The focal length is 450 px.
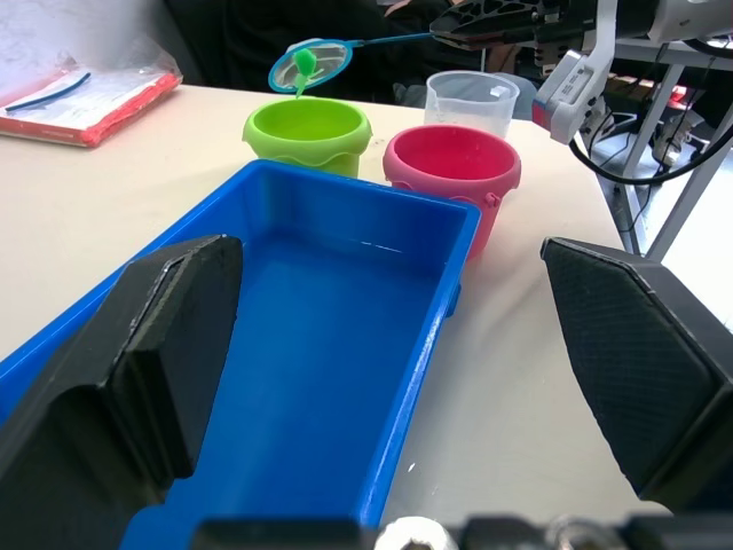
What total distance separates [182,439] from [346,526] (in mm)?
34

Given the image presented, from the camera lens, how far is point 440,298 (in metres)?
0.209

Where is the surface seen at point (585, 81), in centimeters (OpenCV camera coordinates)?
(12.1, -10.3, 23.8)

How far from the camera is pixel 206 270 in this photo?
0.074m

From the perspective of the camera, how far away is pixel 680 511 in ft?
0.206

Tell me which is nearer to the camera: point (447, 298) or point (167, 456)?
point (167, 456)

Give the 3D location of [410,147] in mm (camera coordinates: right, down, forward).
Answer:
(38, -98, 348)

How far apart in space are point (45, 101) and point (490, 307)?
0.622 metres

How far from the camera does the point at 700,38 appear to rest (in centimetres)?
25.1

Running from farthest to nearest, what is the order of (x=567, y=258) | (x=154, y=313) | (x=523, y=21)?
(x=523, y=21), (x=567, y=258), (x=154, y=313)

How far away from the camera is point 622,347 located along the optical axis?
0.229 ft

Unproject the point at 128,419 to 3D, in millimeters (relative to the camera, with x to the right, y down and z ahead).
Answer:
(-30, 19, 57)

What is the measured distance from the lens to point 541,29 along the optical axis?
0.888ft

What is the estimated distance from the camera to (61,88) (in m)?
0.608

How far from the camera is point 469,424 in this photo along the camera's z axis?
0.808 ft

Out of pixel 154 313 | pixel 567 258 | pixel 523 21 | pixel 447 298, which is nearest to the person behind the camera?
pixel 154 313

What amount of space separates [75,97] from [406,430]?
2.159ft

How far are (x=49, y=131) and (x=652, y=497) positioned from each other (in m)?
0.655

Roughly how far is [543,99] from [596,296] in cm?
21.4

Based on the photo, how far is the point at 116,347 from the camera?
0.056 m

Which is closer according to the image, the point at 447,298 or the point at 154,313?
the point at 154,313

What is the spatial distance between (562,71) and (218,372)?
250 mm

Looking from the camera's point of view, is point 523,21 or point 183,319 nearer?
point 183,319
